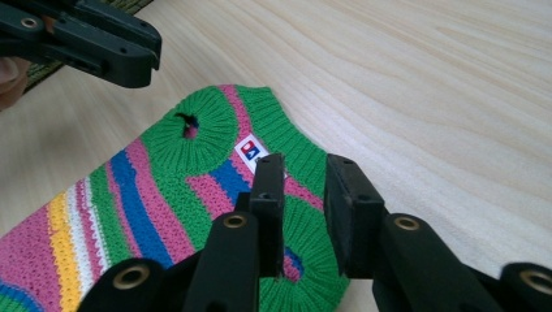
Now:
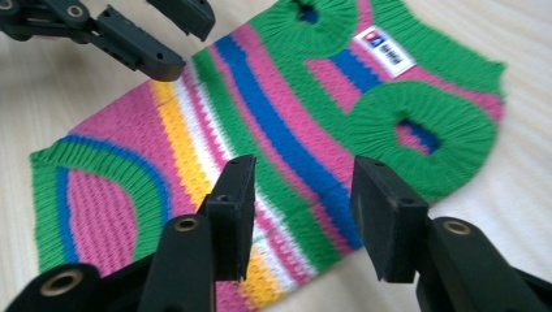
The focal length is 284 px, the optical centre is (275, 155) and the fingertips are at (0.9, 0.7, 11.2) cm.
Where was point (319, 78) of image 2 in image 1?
[199, 196]
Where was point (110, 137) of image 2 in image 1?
[1, 274]
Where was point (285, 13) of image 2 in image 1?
[172, 126]
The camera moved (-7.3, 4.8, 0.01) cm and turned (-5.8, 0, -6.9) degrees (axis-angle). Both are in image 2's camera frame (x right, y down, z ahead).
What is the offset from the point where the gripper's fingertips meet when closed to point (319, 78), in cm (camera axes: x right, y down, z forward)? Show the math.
Same point in image 1: (199, 196)
Lens distortion: small
Corrected for the turn = (199, 196) rotated by (5.8, 0, 6.9) degrees = (197, 158)
Shift in x = 197 - 319 = -122 px
Pixels from centre = 197 - 275 = -78 px
Depth = (focal length * move right - pixels from centre * move ahead) / shift = (284 * (-7.3) - (-78) * 0.01) / (-122) = (-2073.2 - (-0.78)) / (-122) = -2072.42 / (-122) = 17.0 cm
Right of the camera = (x - centre x) * depth / focal length = (319 - 275) * 17.0 / 284 = 2.6 cm
Down from the camera = (y - centre y) * depth / focal length = (78 - 155) * 17.0 / 284 = -4.6 cm
Offset = (right, down, depth) - fingertips = (2.6, -4.6, 17.0) - (0.9, 0.7, 11.2) = (1.7, -5.3, 5.8) cm
Between the fingers? no
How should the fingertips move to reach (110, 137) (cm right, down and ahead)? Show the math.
Same point in image 1: (1, 274)
Lens distortion: small
Corrected for the turn = (1, 274) rotated by (5.8, 0, 6.9) degrees = (-1, 209)
Shift in x = -1 - 110 = -111 px
Pixels from centre = -1 - 275 = -276 px
Depth = (focal length * move right - pixels from centre * move ahead) / shift = (284 * (-7.3) - (-276) * 0.01) / (-111) = (-2073.2 - (-2.76)) / (-111) = -2070.44 / (-111) = 18.7 cm
Right of the camera = (x - centre x) * depth / focal length = (110 - 275) * 18.7 / 284 = -10.9 cm
Down from the camera = (y - centre y) * depth / focal length = (137 - 155) * 18.7 / 284 = -1.2 cm
Offset = (right, down, depth) - fingertips = (-10.9, -1.2, 18.7) - (0.9, 0.7, 11.2) = (-11.8, -1.9, 7.5) cm
Between the fingers? no
